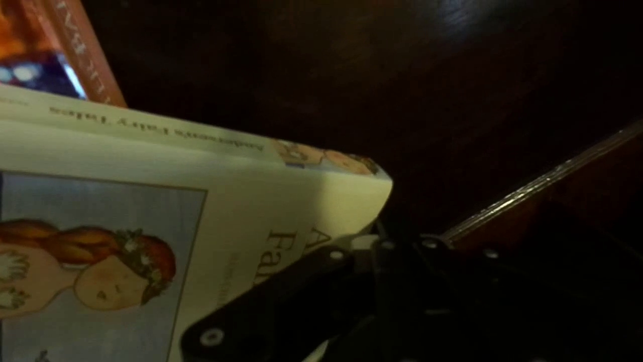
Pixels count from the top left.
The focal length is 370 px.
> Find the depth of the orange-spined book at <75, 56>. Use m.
0.103 metres
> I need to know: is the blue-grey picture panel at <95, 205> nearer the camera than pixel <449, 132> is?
yes
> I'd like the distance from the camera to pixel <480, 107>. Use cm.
19.4 centimetres
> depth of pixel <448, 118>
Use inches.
7.5 inches
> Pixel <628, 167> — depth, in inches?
10.3 inches
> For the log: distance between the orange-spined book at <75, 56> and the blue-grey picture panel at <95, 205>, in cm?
4.2 centimetres
